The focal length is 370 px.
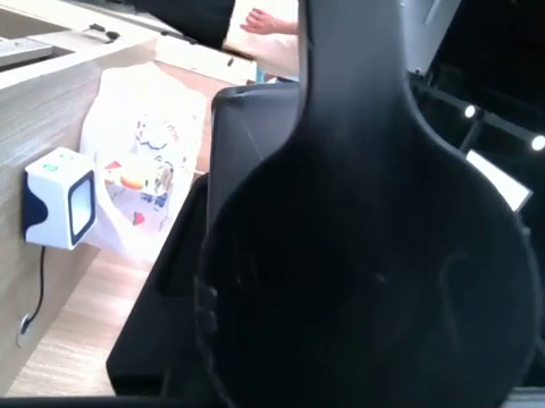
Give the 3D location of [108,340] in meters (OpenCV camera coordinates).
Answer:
(-0.299, 0.250, 0.658)

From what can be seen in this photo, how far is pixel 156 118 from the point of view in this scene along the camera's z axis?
26.62 inches

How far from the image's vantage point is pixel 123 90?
0.58 meters

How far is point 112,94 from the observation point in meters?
0.58

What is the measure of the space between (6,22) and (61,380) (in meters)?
0.79

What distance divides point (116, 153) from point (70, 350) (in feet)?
1.15

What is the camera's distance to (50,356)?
1.942 feet

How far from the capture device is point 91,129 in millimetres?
574

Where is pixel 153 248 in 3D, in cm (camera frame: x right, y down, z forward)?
(-22.0, 8.3, 67.6)

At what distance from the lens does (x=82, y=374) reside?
587 millimetres

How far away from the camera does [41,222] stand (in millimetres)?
457

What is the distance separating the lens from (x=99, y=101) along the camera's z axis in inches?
22.72

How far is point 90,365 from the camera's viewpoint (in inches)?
23.84

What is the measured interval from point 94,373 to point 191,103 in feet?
1.61

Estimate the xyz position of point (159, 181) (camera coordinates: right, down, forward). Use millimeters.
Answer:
(-195, -39, 633)
